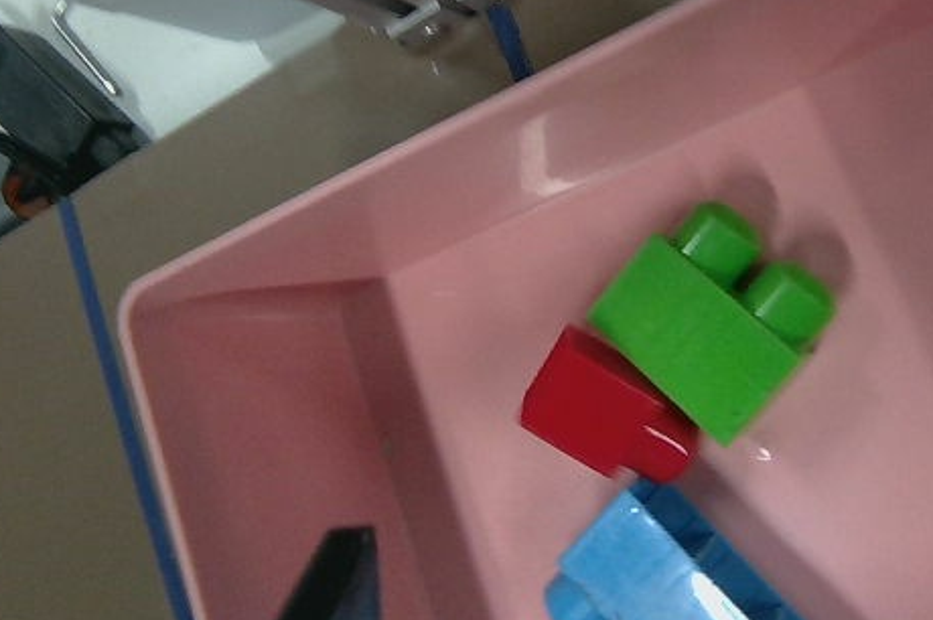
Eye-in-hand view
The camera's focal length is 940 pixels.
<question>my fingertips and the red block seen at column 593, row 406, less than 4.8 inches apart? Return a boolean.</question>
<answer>False</answer>
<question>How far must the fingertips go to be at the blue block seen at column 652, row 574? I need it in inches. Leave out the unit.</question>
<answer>6.1</answer>
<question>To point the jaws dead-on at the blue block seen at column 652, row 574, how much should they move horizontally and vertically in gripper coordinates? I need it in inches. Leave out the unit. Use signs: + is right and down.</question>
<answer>0.3, 3.0</answer>
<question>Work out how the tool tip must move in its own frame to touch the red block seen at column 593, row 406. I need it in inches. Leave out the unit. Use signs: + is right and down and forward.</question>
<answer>-0.4, 1.1, 6.0</answer>
